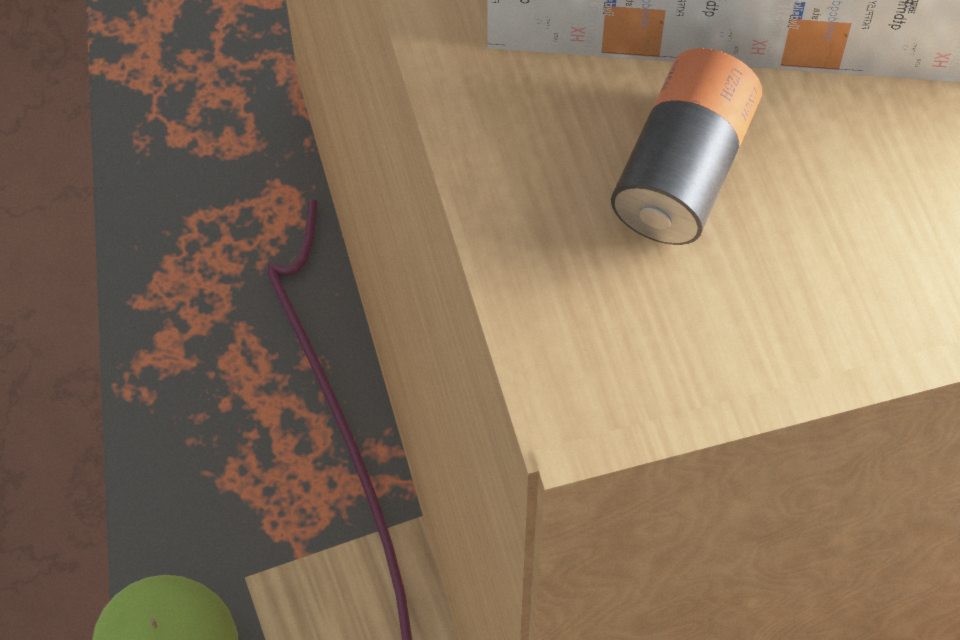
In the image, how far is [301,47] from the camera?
1.18 meters

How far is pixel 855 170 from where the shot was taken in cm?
68.3

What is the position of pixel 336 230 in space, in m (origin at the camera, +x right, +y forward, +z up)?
(-0.090, 1.225, 0.056)

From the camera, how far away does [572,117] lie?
2.277 ft

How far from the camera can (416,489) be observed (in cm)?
113.2

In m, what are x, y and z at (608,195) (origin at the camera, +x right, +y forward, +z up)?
(0.045, 0.679, 0.043)

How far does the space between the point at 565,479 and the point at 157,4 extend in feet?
2.52

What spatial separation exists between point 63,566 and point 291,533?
931 mm

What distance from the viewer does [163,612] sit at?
3.381 feet

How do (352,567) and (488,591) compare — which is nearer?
(488,591)

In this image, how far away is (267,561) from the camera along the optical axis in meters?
1.12

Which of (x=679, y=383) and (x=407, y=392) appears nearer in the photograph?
(x=679, y=383)

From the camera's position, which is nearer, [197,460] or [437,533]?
[437,533]

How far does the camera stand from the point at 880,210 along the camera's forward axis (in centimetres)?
67.6

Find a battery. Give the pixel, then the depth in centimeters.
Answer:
[687,146], 64.9 centimeters

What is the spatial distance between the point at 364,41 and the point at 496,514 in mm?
205

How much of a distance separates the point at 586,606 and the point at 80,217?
1.55 metres

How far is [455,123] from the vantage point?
0.69 metres
